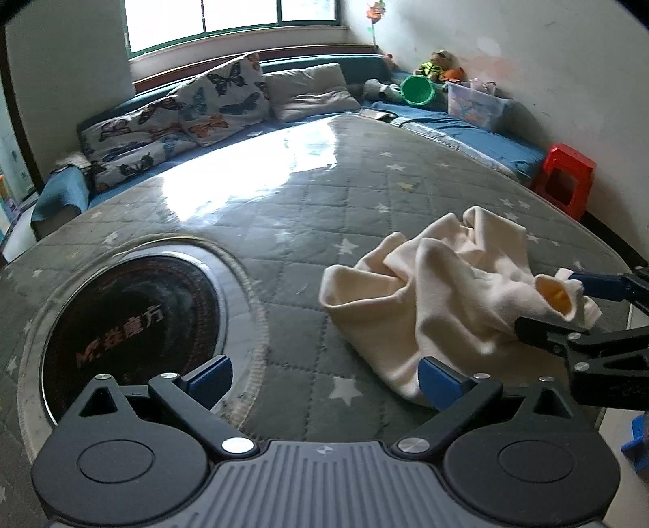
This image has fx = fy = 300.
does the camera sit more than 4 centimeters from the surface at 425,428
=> yep
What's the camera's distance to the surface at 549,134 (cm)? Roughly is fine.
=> 133 centimeters
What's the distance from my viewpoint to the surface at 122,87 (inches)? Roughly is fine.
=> 47 inches
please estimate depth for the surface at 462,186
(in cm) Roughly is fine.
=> 41 centimeters
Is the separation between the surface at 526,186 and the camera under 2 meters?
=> yep
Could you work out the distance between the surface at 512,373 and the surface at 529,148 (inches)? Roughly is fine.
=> 73 inches
